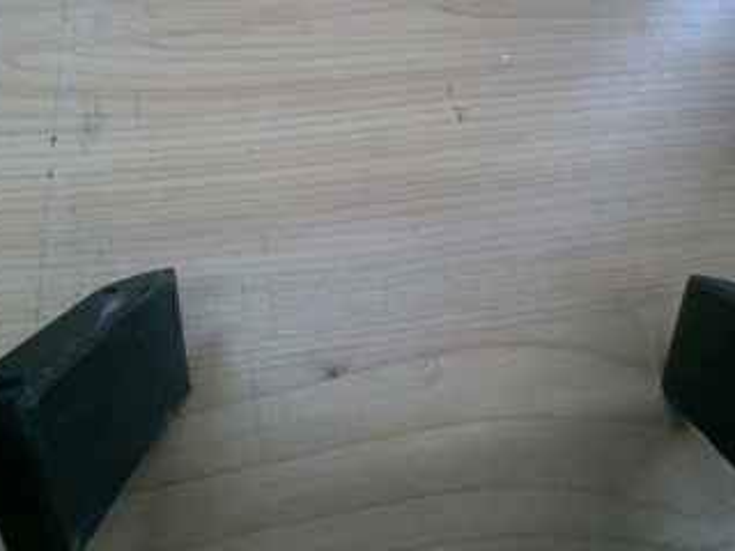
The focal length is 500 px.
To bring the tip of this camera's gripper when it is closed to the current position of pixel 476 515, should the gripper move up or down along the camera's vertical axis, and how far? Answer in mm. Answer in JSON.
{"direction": "down", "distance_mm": 34}

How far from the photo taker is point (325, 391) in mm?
94

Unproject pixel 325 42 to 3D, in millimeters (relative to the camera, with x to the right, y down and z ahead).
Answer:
(-11, -62, 132)

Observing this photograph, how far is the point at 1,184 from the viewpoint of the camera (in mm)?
116

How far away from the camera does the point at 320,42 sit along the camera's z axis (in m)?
0.132

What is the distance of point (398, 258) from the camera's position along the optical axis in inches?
4.14

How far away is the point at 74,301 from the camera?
0.339 feet

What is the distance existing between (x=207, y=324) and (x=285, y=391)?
0.021m

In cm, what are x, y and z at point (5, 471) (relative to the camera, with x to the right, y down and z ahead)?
(-4.0, 2.2, 5.6)

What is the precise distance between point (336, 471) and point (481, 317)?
0.040 m

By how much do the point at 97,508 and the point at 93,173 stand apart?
0.081 m

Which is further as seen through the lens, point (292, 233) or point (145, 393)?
point (292, 233)

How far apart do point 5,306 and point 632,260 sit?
0.131m

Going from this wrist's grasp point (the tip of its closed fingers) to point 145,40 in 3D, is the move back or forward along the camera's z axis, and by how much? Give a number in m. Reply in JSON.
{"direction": "forward", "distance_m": 0.021}

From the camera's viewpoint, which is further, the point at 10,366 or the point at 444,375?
the point at 444,375

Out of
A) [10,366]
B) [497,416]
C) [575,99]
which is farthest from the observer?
[575,99]

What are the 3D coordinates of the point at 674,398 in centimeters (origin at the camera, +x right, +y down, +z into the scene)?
(5.7, 2.3, 9.0)

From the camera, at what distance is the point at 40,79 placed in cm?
13.0

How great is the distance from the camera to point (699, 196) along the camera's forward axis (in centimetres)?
11.1

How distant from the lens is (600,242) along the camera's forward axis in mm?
106

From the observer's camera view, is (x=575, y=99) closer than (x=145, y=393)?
No

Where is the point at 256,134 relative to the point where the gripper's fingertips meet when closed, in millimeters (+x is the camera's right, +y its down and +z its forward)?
(-39, -41, 6)

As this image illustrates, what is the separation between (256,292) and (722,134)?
0.116 meters

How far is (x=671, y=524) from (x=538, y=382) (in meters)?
0.032

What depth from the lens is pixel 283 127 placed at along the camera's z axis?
0.395 ft

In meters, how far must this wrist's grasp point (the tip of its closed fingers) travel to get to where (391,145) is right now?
0.039

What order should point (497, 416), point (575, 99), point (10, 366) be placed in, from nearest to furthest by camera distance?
point (10, 366) → point (497, 416) → point (575, 99)
